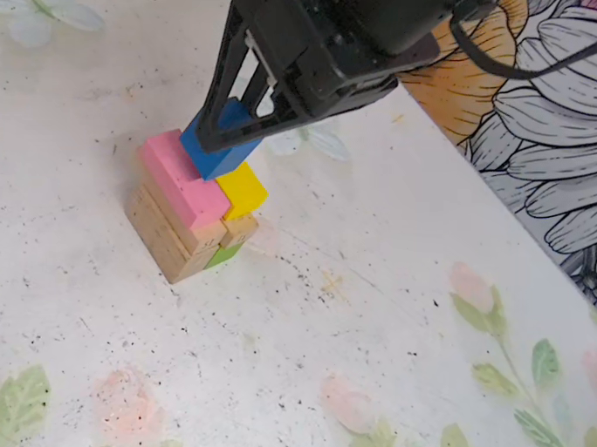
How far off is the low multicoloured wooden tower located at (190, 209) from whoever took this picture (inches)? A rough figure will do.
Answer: 14 inches
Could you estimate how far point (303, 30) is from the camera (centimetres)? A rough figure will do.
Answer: 27 centimetres
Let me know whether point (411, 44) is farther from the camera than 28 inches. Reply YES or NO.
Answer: NO
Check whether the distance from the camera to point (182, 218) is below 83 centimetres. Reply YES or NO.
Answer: YES
